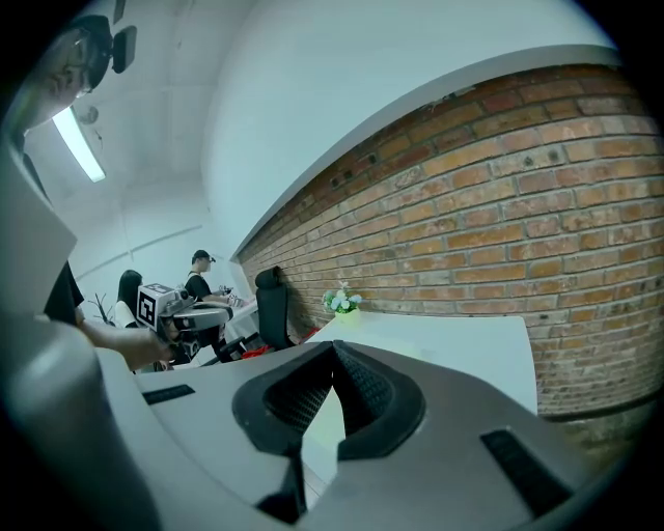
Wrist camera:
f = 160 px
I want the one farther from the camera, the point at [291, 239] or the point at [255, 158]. point at [291, 239]
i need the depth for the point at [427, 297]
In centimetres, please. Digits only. 53.7
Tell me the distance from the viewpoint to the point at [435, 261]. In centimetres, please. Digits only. 48.0
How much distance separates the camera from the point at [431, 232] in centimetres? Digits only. 46.0
